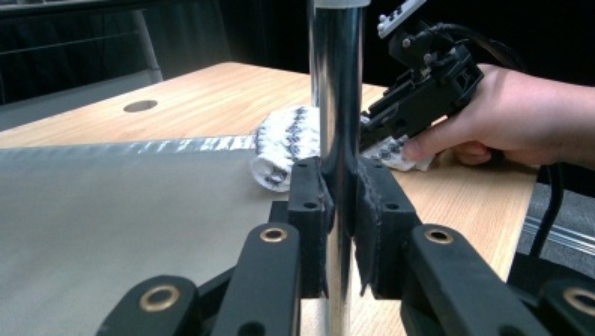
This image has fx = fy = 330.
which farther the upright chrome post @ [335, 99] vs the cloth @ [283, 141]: The cloth.
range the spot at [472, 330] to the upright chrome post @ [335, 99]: 58 millimetres.
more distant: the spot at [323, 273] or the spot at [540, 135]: The spot at [540, 135].
